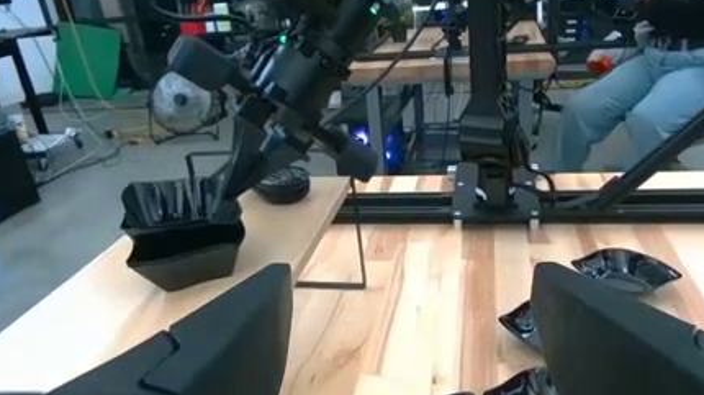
Teleop check — nudging the hand 10 centimeters forward, would it still be short of the glossy black dish at 180,231? Yes or no?
yes
Does reaching the glossy black dish at 180,231 mean moving the hand left or right?
left
